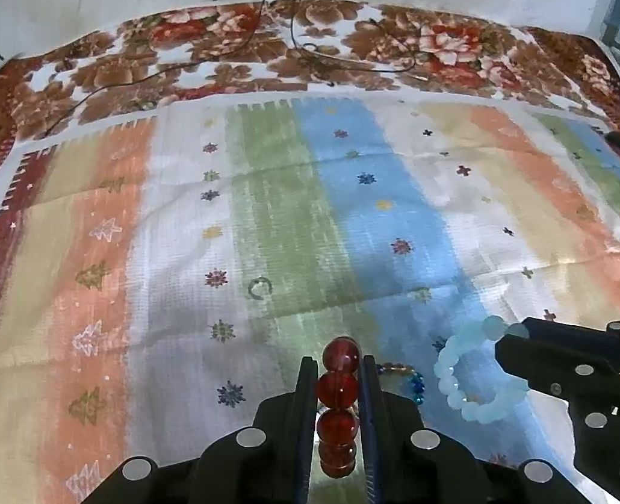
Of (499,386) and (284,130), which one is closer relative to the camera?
(499,386)

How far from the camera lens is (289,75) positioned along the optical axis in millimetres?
666

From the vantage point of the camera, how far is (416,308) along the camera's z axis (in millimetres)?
339

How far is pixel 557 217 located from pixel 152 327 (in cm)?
52.7

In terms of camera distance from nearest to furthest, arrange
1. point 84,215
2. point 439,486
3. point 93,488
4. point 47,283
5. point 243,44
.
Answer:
point 439,486
point 93,488
point 47,283
point 84,215
point 243,44

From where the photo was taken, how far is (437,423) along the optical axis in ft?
0.871

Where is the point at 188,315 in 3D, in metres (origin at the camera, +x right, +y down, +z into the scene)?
(-0.112, 0.057, 0.323)

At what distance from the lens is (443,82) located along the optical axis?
71.1cm

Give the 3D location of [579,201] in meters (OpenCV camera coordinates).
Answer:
(0.427, -0.090, 0.473)

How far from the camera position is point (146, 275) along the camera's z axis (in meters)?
0.350

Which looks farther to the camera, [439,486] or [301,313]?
[301,313]

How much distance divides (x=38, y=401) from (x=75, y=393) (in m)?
0.046

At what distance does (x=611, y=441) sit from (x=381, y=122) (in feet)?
1.849

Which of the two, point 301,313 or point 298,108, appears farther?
point 298,108

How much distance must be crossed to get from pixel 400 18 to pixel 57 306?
947 millimetres

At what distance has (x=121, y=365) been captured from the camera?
0.939 ft

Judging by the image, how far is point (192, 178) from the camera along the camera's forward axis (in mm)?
450

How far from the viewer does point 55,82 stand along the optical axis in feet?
2.088

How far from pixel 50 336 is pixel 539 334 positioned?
1.304ft

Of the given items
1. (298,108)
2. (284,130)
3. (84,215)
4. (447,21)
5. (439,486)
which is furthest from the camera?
(447,21)

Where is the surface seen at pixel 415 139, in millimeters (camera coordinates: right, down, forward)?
(161, -176, 539)

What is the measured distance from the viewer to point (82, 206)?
41.5 cm

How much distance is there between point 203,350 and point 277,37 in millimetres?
748
